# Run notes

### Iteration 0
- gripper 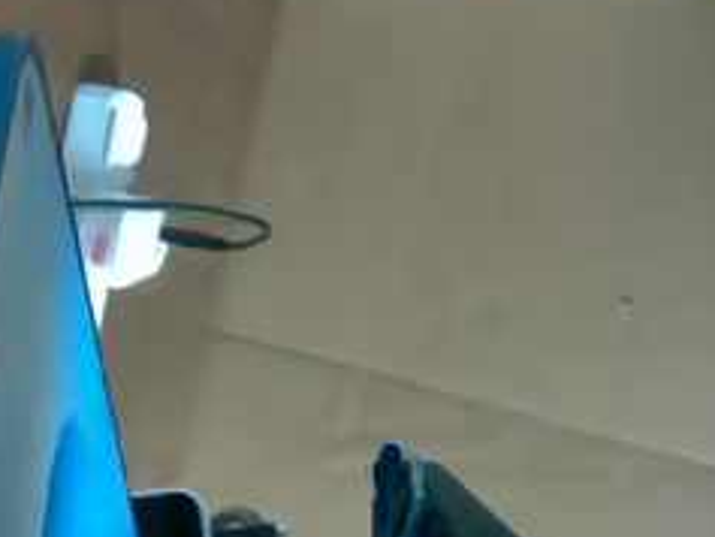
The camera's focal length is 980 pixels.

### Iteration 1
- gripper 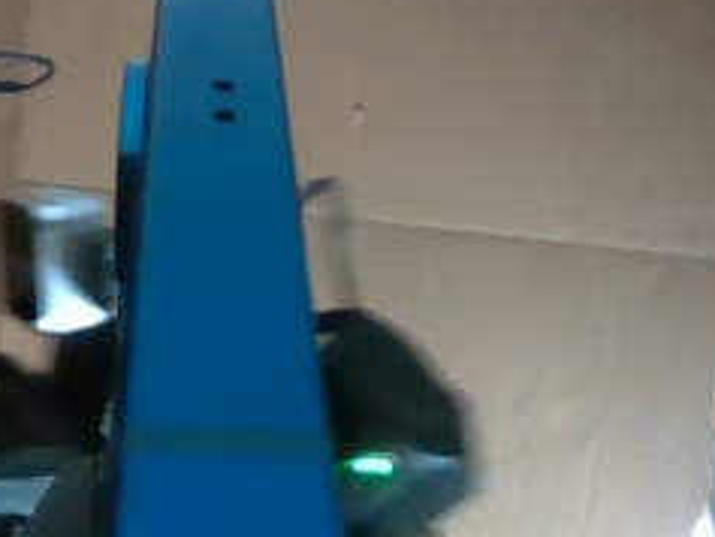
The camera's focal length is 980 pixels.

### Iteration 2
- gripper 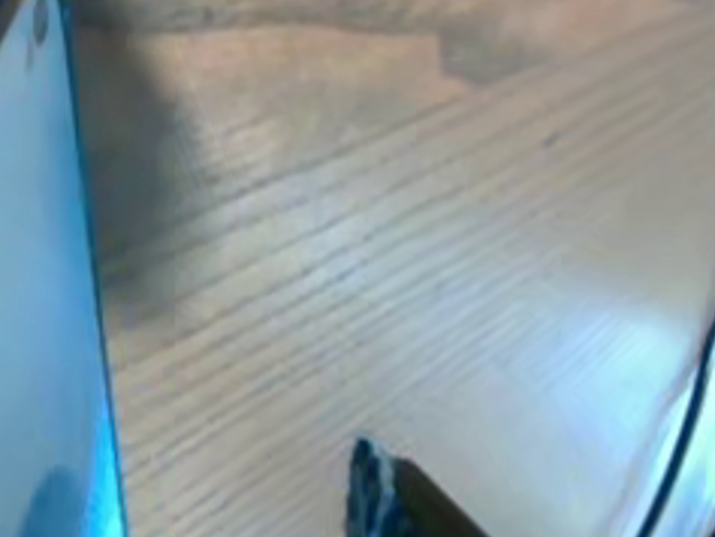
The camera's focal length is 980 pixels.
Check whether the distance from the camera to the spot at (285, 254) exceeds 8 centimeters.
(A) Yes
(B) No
A
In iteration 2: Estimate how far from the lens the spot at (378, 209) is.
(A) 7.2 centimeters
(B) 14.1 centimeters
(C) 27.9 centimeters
B
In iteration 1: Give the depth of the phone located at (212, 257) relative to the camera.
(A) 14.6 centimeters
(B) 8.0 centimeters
B
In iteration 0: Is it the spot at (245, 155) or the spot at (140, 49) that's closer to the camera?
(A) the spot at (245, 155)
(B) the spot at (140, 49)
B
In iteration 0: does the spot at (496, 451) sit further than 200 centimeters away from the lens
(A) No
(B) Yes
A
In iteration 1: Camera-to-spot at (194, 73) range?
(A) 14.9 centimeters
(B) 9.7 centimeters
B
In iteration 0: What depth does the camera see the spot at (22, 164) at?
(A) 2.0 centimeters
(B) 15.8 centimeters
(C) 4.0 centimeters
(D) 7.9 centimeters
D
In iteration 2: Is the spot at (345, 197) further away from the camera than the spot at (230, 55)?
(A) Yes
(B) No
A
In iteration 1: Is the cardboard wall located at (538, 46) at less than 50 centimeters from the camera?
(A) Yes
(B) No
B
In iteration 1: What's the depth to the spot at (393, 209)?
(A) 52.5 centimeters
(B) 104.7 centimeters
B
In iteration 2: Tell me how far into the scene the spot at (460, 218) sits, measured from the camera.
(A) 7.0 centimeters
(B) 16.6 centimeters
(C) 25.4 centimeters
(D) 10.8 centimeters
B
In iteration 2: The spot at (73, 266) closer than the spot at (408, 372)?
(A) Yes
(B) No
A
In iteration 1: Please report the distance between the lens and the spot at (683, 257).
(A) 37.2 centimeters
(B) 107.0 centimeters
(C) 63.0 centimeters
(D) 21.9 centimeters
B
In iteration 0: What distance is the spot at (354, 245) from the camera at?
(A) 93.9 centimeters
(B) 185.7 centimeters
A
